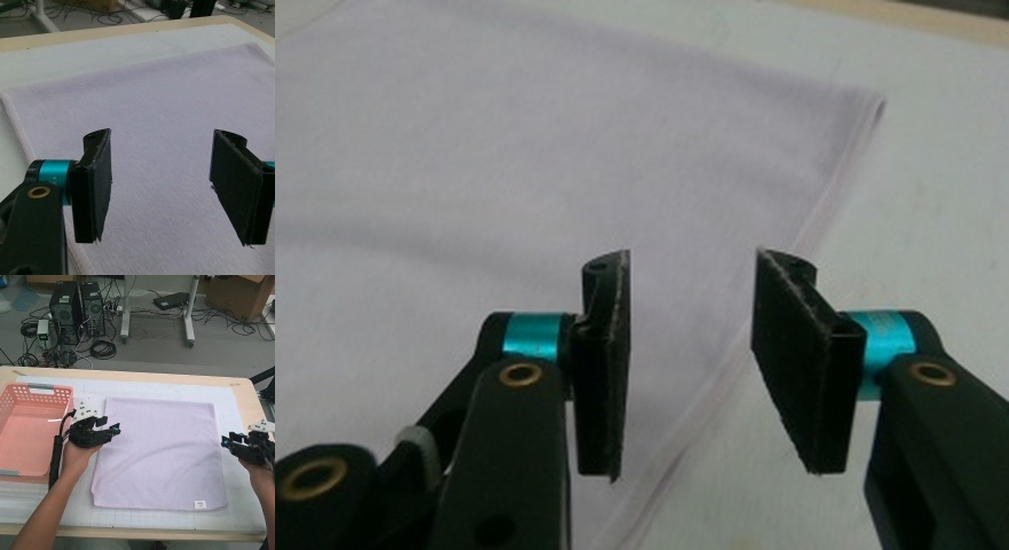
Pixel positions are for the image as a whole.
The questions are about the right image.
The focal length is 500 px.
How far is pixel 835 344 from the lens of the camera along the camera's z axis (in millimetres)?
73

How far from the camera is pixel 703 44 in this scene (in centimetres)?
30.4

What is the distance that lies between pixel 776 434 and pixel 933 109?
0.196 m

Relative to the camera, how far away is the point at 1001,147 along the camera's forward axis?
0.766 feet

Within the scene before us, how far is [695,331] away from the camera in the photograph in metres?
0.185

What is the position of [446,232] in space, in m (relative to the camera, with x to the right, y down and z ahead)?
(-0.088, -0.019, 0.223)

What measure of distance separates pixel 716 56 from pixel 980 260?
182 millimetres

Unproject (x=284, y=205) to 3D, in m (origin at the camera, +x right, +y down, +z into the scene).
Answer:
(-0.174, -0.034, 0.241)

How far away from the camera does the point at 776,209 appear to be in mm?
219

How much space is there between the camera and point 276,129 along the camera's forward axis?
0.280 m

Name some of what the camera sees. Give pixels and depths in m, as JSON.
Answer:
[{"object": "hem", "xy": [831, 191], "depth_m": 0.223}]

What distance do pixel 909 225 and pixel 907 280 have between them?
29 mm

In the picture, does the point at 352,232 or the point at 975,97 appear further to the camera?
the point at 975,97

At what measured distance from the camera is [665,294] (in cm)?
19.5

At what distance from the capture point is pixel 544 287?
0.660 ft

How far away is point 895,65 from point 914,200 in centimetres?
10.7

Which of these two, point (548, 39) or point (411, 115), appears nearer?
point (411, 115)

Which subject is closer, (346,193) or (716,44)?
(346,193)
